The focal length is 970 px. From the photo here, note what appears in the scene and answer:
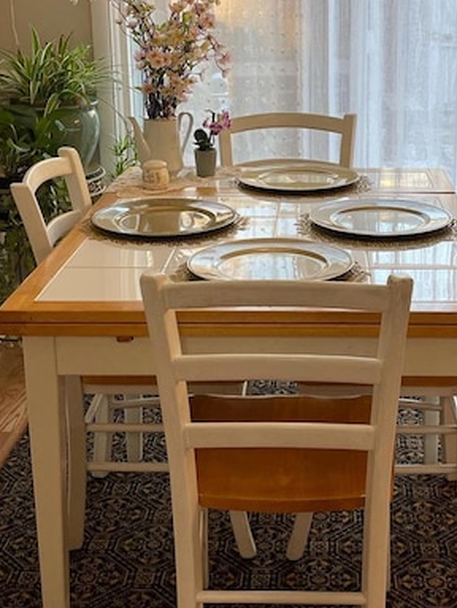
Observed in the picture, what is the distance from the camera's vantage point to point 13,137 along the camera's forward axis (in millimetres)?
3232

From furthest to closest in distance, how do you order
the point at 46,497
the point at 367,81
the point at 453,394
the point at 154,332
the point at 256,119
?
the point at 367,81
the point at 256,119
the point at 453,394
the point at 46,497
the point at 154,332

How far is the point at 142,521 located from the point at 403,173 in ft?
3.87

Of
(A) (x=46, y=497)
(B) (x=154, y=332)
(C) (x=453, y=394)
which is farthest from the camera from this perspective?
(C) (x=453, y=394)

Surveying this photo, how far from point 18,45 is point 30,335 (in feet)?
7.27

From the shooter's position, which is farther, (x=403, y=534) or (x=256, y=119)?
(x=256, y=119)

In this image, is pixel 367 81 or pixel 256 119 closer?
pixel 256 119

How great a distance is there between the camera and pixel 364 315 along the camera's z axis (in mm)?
1716

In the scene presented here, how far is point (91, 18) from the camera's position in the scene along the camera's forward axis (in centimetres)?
365

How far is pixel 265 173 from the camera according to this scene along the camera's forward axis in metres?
2.69

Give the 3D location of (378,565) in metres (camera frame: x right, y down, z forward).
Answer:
(0.27, 0.46, 1.77)

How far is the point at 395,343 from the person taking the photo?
1.57 metres

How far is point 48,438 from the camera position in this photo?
1897mm

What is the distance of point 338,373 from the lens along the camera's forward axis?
159 cm

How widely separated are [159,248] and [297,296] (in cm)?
63

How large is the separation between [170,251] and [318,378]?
0.60m

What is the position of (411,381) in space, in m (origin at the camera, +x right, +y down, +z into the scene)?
(0.43, 0.18, 2.26)

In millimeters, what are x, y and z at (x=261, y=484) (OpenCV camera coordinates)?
(62, 328, 1824)

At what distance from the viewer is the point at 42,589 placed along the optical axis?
7.05 feet

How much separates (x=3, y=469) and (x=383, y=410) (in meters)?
1.58

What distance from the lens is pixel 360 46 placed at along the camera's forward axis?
11.7 ft

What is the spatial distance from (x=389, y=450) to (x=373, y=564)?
239 mm

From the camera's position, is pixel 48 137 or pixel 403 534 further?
pixel 48 137
